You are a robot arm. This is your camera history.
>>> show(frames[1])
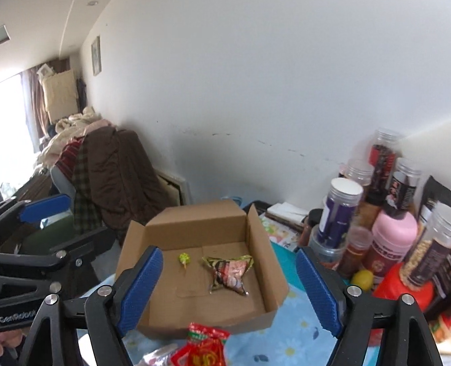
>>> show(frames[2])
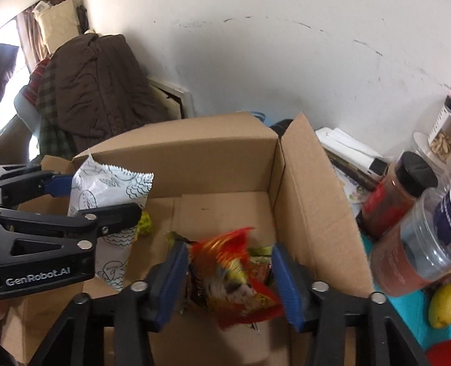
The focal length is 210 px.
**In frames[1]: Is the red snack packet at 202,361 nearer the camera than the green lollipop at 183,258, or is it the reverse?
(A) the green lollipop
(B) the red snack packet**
(B) the red snack packet

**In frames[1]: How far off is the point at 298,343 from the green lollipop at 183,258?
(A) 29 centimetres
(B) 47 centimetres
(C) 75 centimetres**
(A) 29 centimetres

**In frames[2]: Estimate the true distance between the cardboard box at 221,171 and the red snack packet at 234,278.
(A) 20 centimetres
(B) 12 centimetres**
(B) 12 centimetres

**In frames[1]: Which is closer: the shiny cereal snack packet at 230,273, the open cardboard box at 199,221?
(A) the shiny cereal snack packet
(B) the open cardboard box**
(A) the shiny cereal snack packet

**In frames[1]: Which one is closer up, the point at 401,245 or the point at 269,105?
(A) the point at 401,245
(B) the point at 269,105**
(A) the point at 401,245

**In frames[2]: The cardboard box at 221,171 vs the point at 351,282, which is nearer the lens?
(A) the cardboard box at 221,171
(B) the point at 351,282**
(B) the point at 351,282

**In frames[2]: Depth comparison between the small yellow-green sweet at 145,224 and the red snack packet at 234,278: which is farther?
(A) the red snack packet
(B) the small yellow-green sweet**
(B) the small yellow-green sweet

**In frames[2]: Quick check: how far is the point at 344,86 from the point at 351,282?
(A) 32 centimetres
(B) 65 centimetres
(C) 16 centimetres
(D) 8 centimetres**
(A) 32 centimetres

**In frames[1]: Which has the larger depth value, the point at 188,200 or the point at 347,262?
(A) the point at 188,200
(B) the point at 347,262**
(A) the point at 188,200

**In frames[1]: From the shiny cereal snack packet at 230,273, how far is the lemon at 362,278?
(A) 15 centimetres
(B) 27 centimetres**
(B) 27 centimetres

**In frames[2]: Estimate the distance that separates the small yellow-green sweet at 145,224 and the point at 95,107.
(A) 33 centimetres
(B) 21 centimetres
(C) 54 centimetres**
(C) 54 centimetres

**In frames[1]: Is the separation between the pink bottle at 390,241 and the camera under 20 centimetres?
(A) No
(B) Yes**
(A) No

